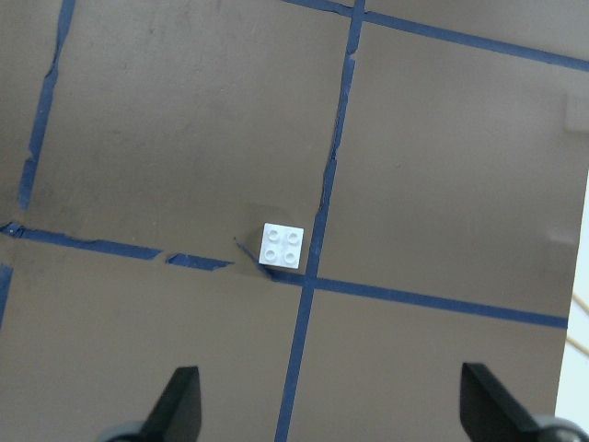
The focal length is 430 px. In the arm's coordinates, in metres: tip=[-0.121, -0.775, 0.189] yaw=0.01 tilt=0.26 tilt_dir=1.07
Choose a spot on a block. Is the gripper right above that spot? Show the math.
Block: pixel (281, 239)
Spot straight below the gripper: (281, 319)
Gap right in the image ≈ -0.001 m
Gap up in the image ≈ 0.063 m
Image right, in the arm's axes = (cos(yaw), sin(yaw)) = (cos(0.01), sin(0.01)) = (1.000, 0.010)
Image up, in the arm's axes = (-sin(yaw), cos(yaw)) = (-0.010, 1.000)
Move = gap right × image right + gap up × image up = -0.001 × (1.000, 0.010) + 0.063 × (-0.010, 1.000) = (-0.002, 0.063) m
Target = tip + move = (-0.121, -0.775) + (-0.002, 0.063) = (-0.123, -0.712) m
Length of the move = √((-0.002)² + 0.063²) = 0.063 m
Lined up (within 0.02 m)? 0.063 ≥ 0.02, so no
